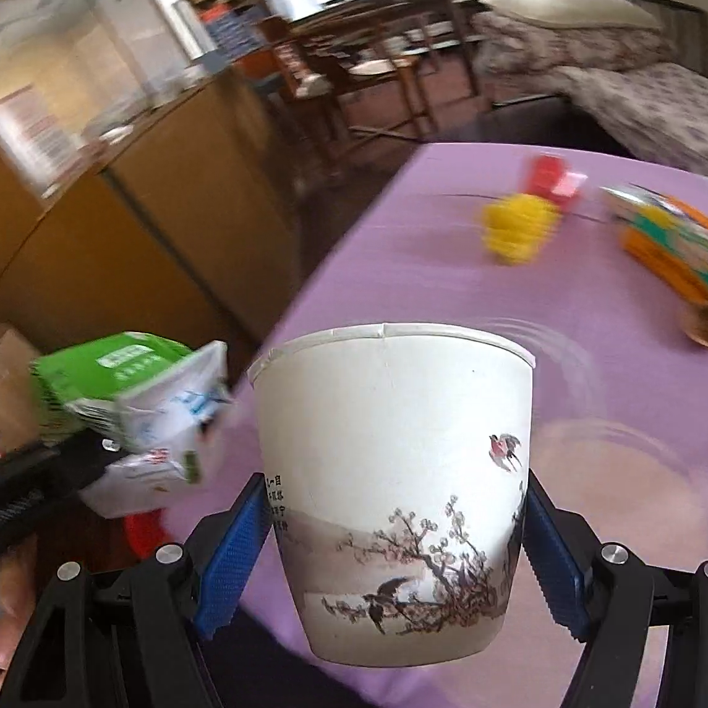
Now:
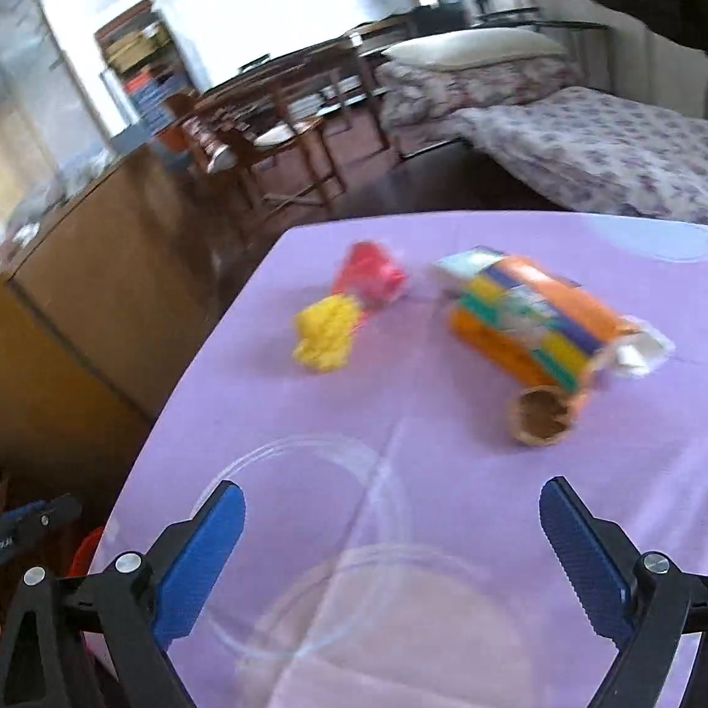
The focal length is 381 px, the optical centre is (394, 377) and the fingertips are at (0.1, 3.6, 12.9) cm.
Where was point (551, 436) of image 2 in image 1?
out of view
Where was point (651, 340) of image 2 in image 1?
out of view
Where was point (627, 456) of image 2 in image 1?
out of view
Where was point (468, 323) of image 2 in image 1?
[641, 241]
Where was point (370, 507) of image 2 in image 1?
[569, 385]
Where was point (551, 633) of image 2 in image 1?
out of view
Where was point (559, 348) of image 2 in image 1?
out of view
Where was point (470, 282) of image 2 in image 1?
[644, 207]
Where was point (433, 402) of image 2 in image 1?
[613, 302]
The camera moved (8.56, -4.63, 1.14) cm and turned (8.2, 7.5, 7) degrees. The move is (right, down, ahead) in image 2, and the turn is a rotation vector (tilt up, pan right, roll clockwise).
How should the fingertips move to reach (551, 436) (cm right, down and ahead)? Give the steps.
Same point in image 1: out of view, so can't triangulate
Depth: about 17.8 cm
Right of the camera: about 7.9 cm
Down from the camera: about 2.9 cm
From the fingertips = (right, down, depth) - fingertips = (7.9, 2.9, 17.8) - (0.1, 3.6, 12.9) = (7.8, -0.7, 4.9) cm
Would the fingertips close on that exact spot? no
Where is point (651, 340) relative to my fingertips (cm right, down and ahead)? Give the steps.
Same point in image 1: out of view, so can't triangulate
Depth: about 17.1 cm
Right of the camera: about 13.9 cm
Down from the camera: about -2.0 cm
From the fingertips = (right, down, depth) - fingertips = (13.9, -2.0, 17.1) - (0.1, 3.6, 12.9) = (13.8, -5.6, 4.2) cm
Would the fingertips close on that exact spot? no
